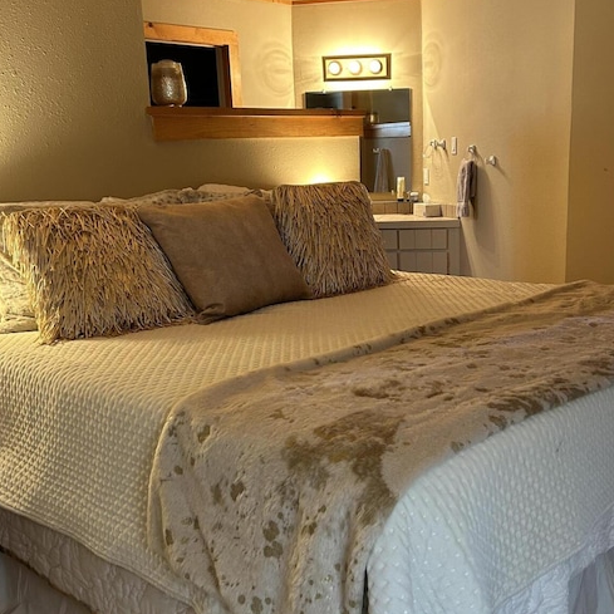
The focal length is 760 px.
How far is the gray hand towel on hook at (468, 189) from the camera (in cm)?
486.7
